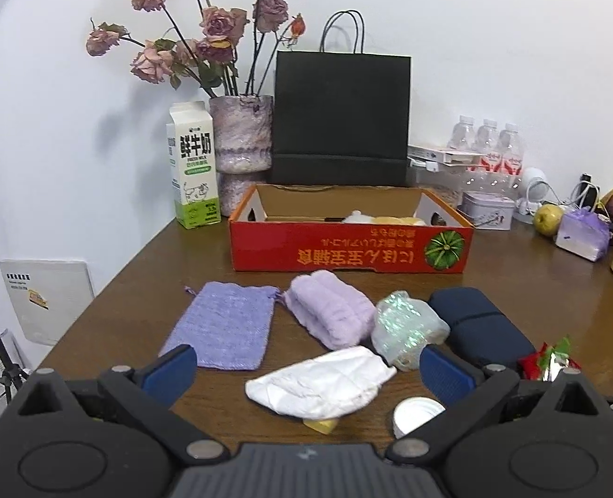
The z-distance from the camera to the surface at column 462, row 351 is 287mm.
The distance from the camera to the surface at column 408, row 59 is 546mm.
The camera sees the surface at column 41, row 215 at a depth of 786mm.
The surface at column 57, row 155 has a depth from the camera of 725mm.
